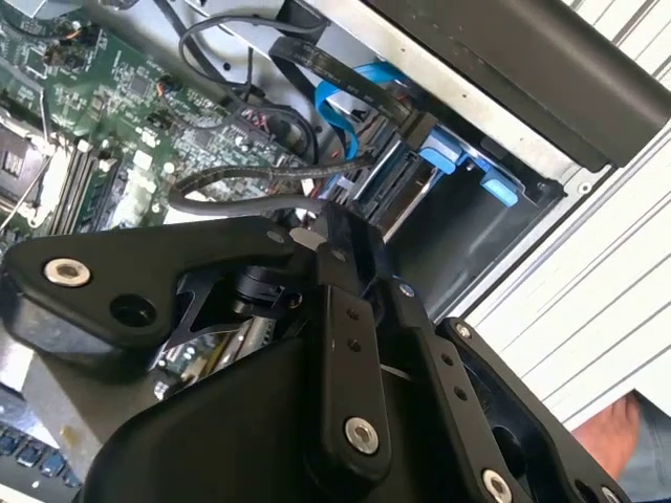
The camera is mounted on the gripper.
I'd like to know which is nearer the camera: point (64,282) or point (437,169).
Point (64,282)

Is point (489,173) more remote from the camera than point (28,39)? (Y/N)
N

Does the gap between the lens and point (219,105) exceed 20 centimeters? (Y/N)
Y

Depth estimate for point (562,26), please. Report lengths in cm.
Approx. 14.5 centimeters

